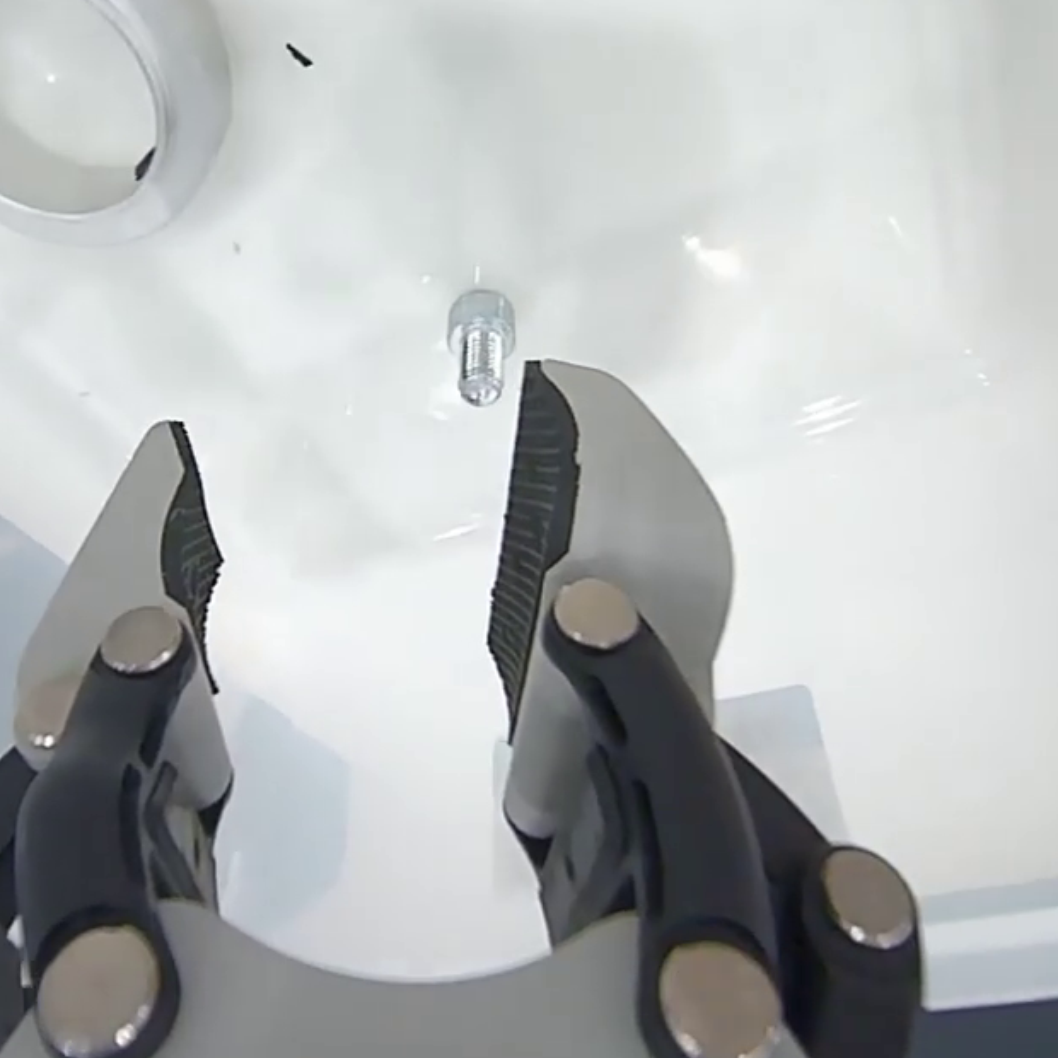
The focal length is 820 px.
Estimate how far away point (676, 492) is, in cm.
10.1
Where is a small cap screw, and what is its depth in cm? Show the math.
Pixel: (473, 347)
Edge pixels: (481, 287), (481, 406)
Apparent size = 406 − 287 = 119 px
Physical size ≈ 2.2 cm
Distance from the camera = focal length × physical size / apparent size = 820 × 2.2 / 119 = 15.2 cm
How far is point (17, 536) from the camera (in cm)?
21.2
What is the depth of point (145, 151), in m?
0.134
